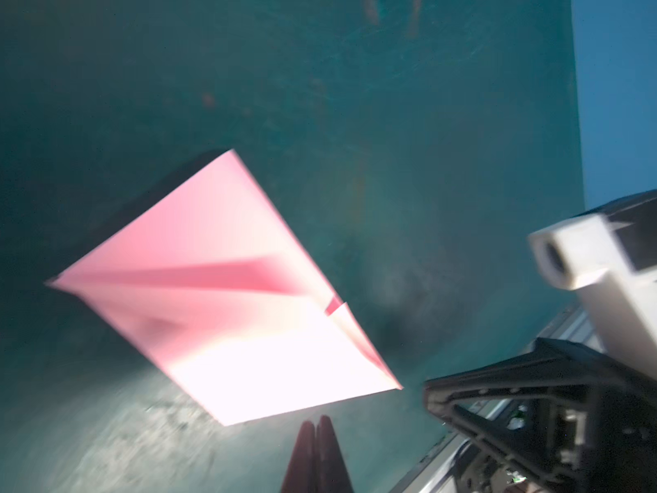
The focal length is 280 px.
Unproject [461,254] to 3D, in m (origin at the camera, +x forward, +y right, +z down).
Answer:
(0.256, 0.119, 0.007)

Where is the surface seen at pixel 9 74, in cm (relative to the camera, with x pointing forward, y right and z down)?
(10.3, -12.4, -6.2)

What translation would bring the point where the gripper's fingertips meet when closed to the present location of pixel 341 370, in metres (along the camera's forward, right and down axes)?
(0.098, 0.014, 0.026)

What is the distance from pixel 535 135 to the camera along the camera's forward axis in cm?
31.9

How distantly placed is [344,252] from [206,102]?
0.11 m

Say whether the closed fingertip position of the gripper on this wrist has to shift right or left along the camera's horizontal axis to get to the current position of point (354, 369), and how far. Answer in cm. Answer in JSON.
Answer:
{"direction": "right", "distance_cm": 2.3}

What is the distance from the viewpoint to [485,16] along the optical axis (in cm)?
26.2

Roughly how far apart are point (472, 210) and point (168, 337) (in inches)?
10.16

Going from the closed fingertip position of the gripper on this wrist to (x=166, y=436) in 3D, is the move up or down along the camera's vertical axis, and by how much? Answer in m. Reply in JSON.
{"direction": "down", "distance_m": 0.036}

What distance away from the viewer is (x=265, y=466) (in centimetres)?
16.2

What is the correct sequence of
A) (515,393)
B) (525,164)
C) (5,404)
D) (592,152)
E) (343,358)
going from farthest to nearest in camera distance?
1. (592,152)
2. (525,164)
3. (343,358)
4. (515,393)
5. (5,404)

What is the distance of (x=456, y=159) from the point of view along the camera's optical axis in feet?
0.81

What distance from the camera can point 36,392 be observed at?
4.24 inches

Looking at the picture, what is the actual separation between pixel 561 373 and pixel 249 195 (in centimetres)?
19.5

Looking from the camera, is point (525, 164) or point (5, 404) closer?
point (5, 404)

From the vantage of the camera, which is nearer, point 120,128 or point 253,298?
point 120,128

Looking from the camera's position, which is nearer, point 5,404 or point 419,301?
point 5,404

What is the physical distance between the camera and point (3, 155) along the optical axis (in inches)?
4.04

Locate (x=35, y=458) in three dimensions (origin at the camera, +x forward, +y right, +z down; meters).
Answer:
(0.107, -0.125, 0.084)

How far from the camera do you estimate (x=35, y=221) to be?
10.7 centimetres

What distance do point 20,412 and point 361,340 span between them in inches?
6.98

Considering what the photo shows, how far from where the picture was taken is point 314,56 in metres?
0.17

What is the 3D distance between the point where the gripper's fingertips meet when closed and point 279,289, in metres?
0.08

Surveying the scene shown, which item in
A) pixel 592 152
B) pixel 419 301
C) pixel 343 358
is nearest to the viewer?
pixel 343 358

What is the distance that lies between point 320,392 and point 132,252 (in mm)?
136

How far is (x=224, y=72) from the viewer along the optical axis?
14.5 cm

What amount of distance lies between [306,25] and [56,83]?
129mm
